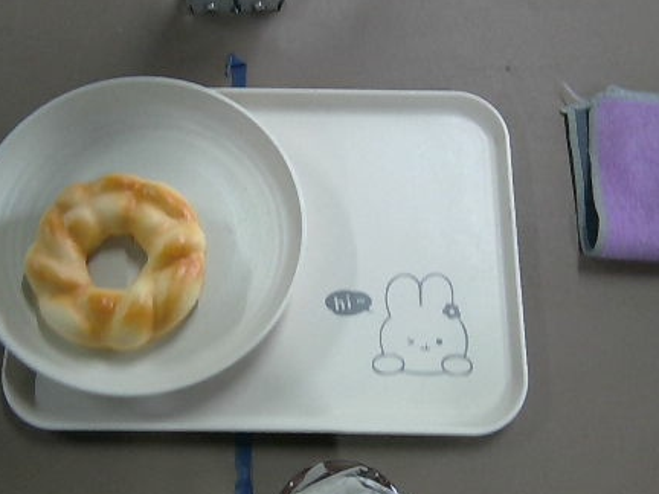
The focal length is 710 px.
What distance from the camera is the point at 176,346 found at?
0.417 metres

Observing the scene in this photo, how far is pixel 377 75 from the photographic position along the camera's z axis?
494 mm

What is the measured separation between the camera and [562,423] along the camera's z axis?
416mm

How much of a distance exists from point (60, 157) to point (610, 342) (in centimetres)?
36.2

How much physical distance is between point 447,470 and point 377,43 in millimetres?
291

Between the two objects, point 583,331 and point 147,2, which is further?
point 147,2

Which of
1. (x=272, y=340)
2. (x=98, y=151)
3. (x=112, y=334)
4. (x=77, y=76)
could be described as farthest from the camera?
(x=77, y=76)

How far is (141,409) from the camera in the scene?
0.409 meters

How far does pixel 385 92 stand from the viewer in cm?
47.7

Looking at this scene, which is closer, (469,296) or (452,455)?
(452,455)

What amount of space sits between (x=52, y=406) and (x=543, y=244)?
318 millimetres

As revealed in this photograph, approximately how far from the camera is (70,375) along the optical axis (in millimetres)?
387

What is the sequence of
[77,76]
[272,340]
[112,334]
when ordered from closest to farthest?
1. [112,334]
2. [272,340]
3. [77,76]

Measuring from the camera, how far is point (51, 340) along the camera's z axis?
405 mm

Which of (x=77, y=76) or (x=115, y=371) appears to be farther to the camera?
(x=77, y=76)

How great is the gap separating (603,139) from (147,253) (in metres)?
0.301

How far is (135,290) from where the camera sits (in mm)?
400

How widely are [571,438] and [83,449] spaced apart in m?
0.286

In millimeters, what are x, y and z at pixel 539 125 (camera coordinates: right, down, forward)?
(141, -81, 484)

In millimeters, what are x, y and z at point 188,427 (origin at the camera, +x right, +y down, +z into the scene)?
(-80, 103, 395)

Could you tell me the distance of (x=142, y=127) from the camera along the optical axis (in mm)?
459

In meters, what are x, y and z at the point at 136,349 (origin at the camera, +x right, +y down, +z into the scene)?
(-0.115, 0.061, 0.413)

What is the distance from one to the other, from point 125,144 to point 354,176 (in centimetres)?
15.0
